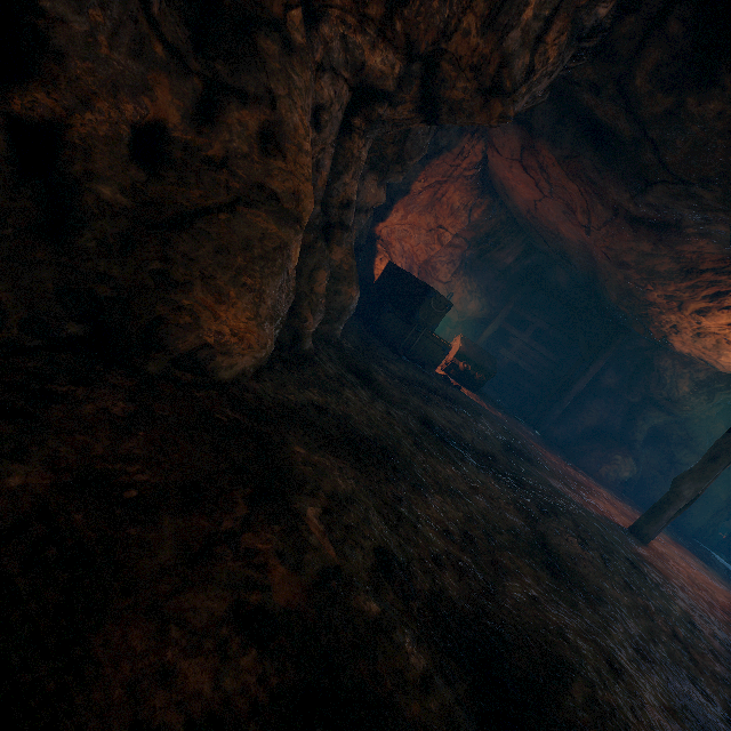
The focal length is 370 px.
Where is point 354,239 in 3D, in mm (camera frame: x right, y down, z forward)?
(-206, -2396, 6938)

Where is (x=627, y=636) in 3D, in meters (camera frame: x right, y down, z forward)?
(2.05, 2.13, 2.86)

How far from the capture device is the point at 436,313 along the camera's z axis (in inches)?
365

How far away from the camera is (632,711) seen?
76.0 inches

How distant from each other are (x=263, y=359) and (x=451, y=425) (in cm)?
370

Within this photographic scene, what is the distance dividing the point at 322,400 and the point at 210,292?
1393mm

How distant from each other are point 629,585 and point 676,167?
5.05 meters

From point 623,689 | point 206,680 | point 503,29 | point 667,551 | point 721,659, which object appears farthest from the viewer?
point 667,551

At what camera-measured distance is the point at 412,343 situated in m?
9.35

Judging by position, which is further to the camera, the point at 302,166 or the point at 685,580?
the point at 685,580

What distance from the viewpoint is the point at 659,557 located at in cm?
682

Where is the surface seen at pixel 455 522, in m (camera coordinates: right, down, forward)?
(0.71, 1.25, 2.91)

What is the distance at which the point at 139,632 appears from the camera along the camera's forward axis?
1.02 m

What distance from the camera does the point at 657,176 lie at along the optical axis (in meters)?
5.13

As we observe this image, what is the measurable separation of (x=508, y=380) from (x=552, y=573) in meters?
12.2

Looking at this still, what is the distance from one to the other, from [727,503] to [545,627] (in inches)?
694

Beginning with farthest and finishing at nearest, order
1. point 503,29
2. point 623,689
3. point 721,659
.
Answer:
point 721,659
point 503,29
point 623,689

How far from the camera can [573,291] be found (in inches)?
523

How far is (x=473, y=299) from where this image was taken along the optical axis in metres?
14.0

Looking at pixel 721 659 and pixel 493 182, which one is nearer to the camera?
pixel 721 659

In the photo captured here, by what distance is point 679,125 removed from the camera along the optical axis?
422 cm

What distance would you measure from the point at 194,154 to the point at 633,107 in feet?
16.9
